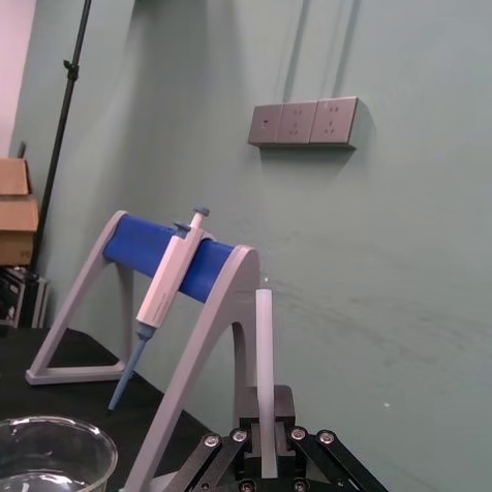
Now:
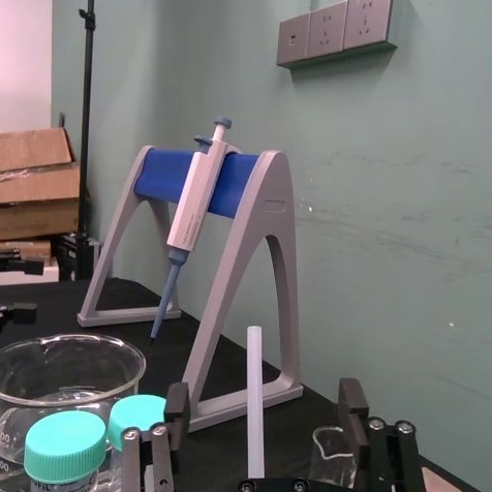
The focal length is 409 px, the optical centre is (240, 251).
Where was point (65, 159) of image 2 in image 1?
[22, 191]
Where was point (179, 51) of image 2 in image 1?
[155, 109]
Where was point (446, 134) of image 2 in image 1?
[392, 232]
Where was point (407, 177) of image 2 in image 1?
[357, 264]
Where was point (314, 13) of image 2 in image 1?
[287, 106]
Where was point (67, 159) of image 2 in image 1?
[24, 191]
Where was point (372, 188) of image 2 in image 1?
[325, 269]
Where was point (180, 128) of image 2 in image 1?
[146, 181]
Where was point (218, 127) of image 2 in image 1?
[197, 215]
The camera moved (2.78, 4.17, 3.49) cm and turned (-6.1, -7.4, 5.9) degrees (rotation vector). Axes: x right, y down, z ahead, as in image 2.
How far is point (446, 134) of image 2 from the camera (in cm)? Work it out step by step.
Same point in image 1: (392, 232)
Lens distortion: small
Corrected for the turn = (392, 232) rotated by (6.1, 7.4, -5.9) degrees = (453, 166)
Parallax in y = 166 - 134 = 32 px
Pixels from centre = 166 - 251 = -85 px
Depth = (focal length * move down - pixels from centre * move ahead) / parallax = (409 * 4.17 - (-85) * 3.49) / 32 = (1705.53 - (-296.65)) / 32 = 2002.18 / 32 = 62.6 cm
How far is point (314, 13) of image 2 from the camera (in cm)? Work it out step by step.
Same point in image 1: (287, 106)
Lens distortion: small
Corrected for the turn = (287, 106) rotated by (6.1, 7.4, -5.9) degrees = (326, 44)
Parallax in y = 44 - 13 = 31 px
Pixels from centre = 44 - 251 = -207 px
Depth = (focal length * move down - pixels from centre * move ahead) / parallax = (409 * 4.17 - (-207) * 3.49) / 31 = (1705.53 - (-722.43)) / 31 = 2427.96 / 31 = 78.3 cm
